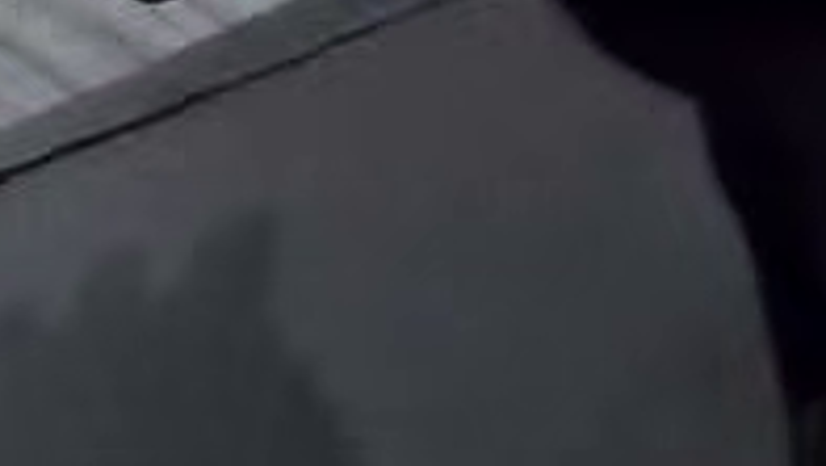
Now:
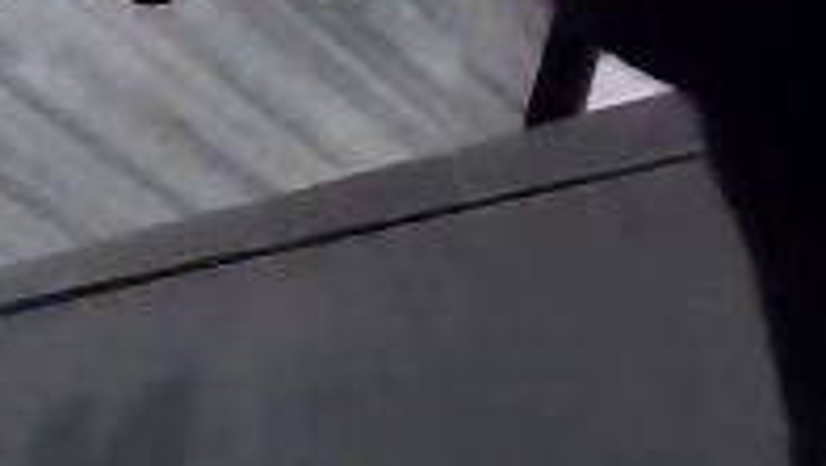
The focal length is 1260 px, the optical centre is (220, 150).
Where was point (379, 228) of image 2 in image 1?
[232, 92]
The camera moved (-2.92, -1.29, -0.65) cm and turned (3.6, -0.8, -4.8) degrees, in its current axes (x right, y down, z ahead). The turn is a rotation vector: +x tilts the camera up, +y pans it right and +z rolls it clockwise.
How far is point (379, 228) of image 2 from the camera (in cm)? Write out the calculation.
In image 1: (232, 92)
Lens distortion: small
Without the rotation = (232, 92) rotated by (-3.6, 0.8, 4.8) degrees = (251, 173)
Shift in x = 251 - 379 = -128 px
Pixels from centre = 251 - 220 = 31 px
Depth = (focal length * move right - pixels from centre * move ahead) / shift = (1260 * (-2.92) - 31 * (-0.65)) / (-128) = (-3679.2 - (-20.15)) / (-128) = -3659.05 / (-128) = 28.6 cm
